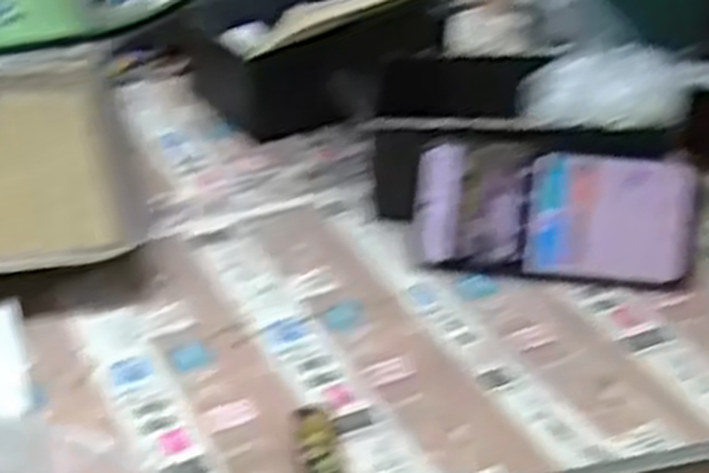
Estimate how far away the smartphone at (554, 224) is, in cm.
66.8
